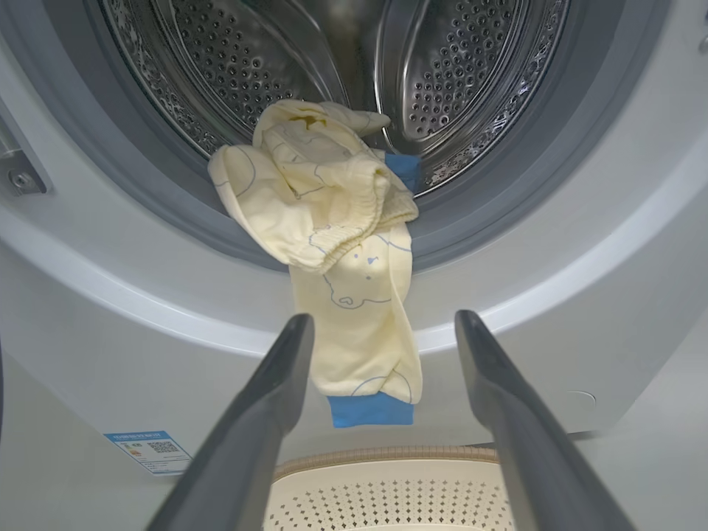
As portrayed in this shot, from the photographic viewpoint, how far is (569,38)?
200 mm

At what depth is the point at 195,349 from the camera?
0.25 metres

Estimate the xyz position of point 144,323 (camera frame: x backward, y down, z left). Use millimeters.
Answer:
(-235, 37, 132)

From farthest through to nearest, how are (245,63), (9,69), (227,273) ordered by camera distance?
(245,63) > (227,273) > (9,69)

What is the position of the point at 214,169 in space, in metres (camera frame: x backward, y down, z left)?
(-0.233, -0.059, 0.086)

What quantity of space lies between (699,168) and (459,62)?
1.044 feet

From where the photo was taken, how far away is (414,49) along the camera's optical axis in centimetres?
42.4

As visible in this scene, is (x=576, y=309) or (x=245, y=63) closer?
(x=576, y=309)

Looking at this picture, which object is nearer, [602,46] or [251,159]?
[602,46]

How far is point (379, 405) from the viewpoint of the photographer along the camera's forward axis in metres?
0.27

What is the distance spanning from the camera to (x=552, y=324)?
0.813 ft

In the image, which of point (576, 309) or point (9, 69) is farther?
point (576, 309)

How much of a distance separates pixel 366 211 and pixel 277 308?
0.303 feet

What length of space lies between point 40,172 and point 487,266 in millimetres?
252

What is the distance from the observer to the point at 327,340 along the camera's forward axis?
245 millimetres

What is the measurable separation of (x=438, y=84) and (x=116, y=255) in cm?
39.5

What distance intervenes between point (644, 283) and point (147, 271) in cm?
32.2

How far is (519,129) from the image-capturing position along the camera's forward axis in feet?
0.77

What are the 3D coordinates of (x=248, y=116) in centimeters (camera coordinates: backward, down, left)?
(-47.1, -18.6, 13.1)

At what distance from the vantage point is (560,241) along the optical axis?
223 mm

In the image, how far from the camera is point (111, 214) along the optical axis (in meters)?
0.21

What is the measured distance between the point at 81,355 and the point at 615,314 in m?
0.37

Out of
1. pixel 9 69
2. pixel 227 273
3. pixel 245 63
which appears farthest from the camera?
pixel 245 63
